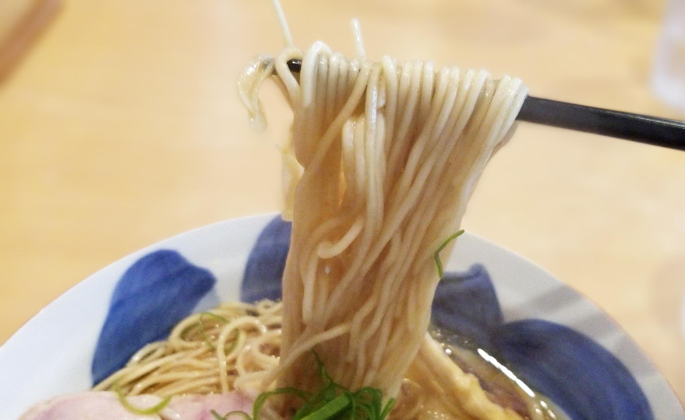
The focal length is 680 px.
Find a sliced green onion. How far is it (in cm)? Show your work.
Location: (137, 409)
Edge pixels: (116, 396), (161, 409)
Size in pixels = sqrt((161 - 116)^2 + (409 - 396)^2) = 47 px
True size ≈ 1.3 cm
Depth = focal length * true size / size in pixels = 680 * 1.3 / 47 = 18.8 cm
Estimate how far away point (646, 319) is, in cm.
22.2
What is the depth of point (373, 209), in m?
0.153
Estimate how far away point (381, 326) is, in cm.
16.9
